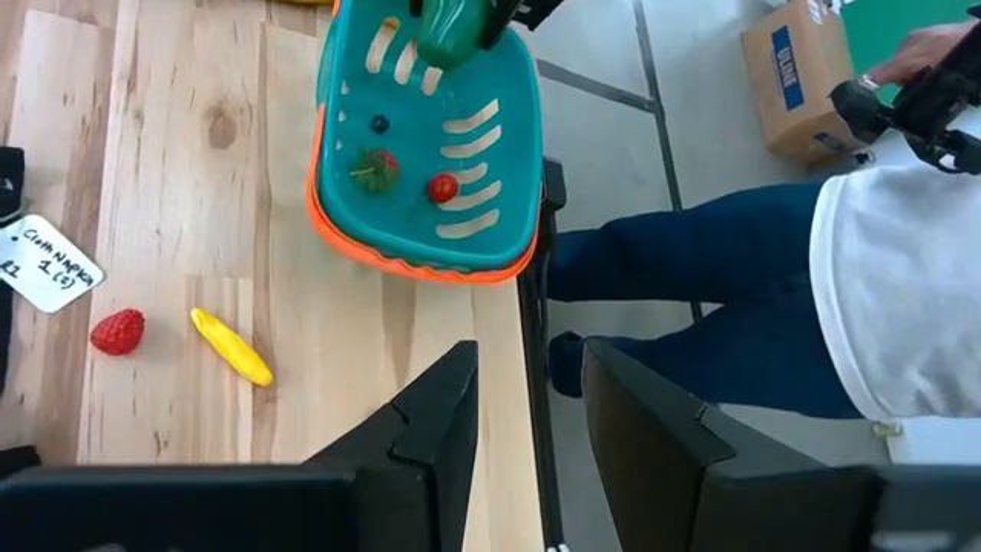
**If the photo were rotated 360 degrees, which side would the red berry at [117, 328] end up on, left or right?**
Left

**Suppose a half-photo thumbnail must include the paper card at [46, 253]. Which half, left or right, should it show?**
Left

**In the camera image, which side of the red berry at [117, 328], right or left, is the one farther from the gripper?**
Left

